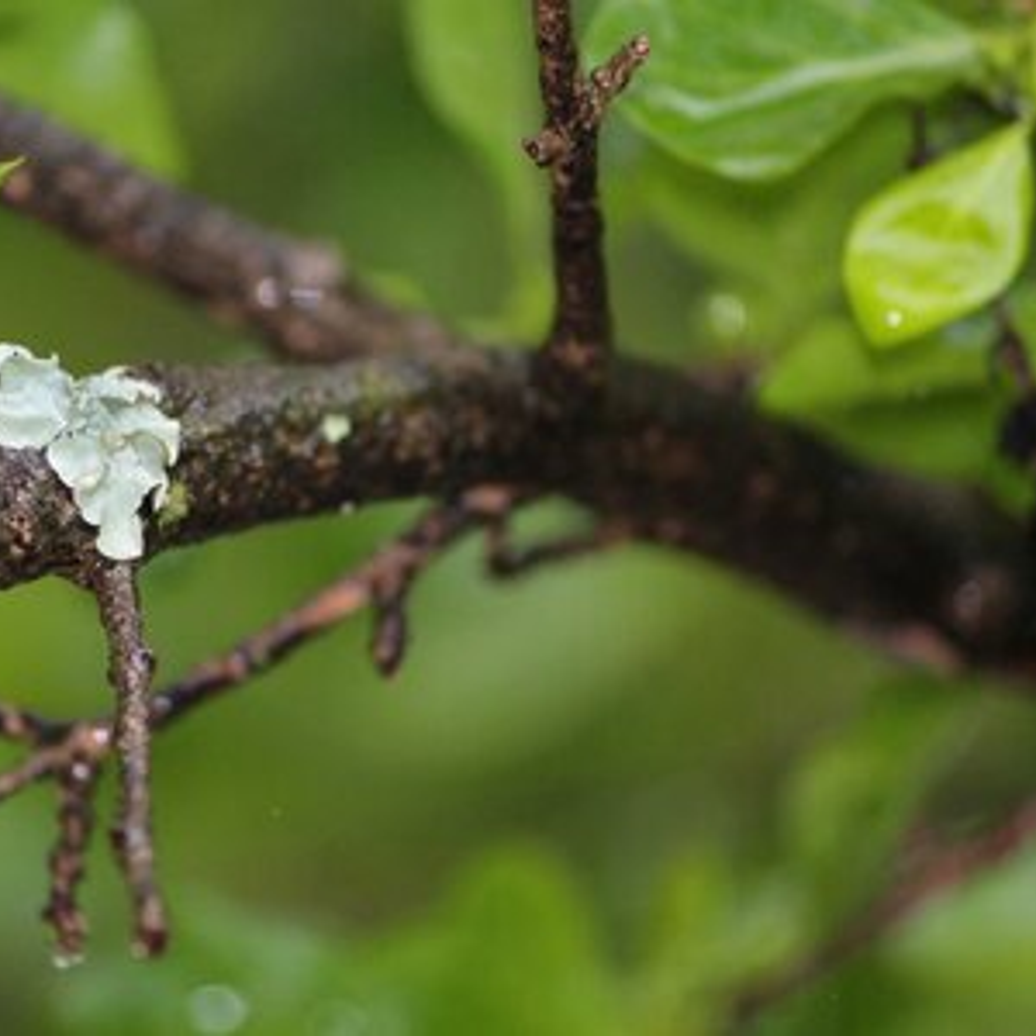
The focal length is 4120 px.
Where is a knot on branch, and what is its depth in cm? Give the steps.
Pixel: (581, 105)
Opposite edges: (533, 160), (644, 36)
Apparent size = sqrt((644 - 533)**2 + (160 - 36)**2) = 166 px
Real size ~ 1.3 cm
Depth = focal length * real size / apparent size = 4120 * 1.3 / 166 = 32.3 cm
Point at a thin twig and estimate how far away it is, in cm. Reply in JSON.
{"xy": [101, 733], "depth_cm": 35.5}
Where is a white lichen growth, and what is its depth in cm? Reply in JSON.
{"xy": [84, 436], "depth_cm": 31.9}
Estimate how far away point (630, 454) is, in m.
0.40
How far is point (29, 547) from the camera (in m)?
0.32
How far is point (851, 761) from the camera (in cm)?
46.1
